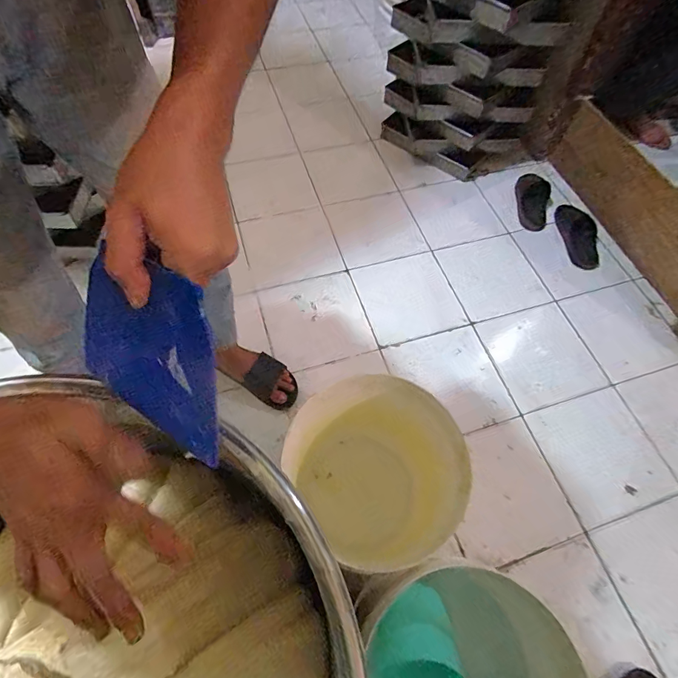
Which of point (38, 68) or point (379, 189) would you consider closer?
point (38, 68)

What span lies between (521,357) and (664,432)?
37.9 centimetres

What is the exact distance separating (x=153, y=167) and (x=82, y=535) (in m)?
0.249

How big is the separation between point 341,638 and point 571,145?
5.558ft

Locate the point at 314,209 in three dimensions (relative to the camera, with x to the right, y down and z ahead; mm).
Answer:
(-92, -482, 1477)

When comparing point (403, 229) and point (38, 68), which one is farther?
point (403, 229)

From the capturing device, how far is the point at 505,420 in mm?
1050

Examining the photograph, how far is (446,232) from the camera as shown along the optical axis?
144.2cm

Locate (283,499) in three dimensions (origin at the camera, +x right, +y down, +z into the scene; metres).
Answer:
(-0.044, 0.128, 0.319)

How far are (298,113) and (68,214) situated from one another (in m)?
1.316

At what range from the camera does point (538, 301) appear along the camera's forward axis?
1262mm

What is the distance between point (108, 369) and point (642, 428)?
121.3 cm

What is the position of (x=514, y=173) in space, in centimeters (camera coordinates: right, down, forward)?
(68.2, -64.4, 153.6)

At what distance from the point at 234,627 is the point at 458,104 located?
158.3 cm

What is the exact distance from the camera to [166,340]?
0.279m

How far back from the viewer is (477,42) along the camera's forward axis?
3.834ft

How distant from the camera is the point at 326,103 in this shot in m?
1.890

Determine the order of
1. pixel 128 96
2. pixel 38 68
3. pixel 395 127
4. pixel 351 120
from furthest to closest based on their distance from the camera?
1. pixel 351 120
2. pixel 395 127
3. pixel 128 96
4. pixel 38 68

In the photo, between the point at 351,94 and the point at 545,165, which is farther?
the point at 351,94

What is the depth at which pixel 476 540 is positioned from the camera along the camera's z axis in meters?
0.903

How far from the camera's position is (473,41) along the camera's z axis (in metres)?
1.178

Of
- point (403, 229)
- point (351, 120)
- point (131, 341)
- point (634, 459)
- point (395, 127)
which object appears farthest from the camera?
point (351, 120)

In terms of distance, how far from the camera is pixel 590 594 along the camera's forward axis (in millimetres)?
853
